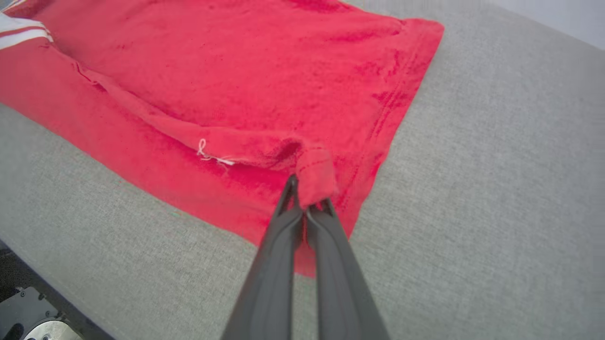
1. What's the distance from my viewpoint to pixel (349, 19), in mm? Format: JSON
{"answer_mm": 235}
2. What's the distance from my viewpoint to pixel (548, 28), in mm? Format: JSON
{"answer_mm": 267}
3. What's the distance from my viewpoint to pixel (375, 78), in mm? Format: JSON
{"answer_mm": 200}
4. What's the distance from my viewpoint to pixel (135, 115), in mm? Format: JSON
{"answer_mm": 185}
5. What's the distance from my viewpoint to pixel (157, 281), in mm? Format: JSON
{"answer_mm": 159}
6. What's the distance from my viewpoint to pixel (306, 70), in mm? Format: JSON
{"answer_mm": 206}
